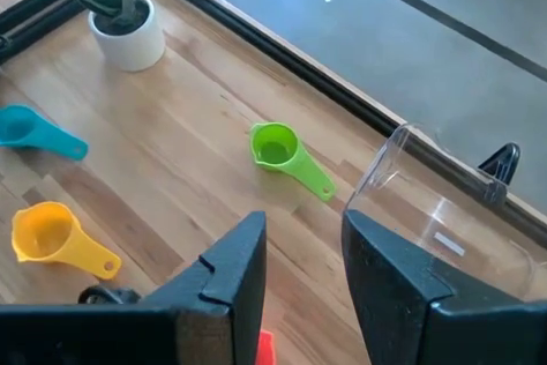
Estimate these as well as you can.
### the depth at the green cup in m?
0.535 meters

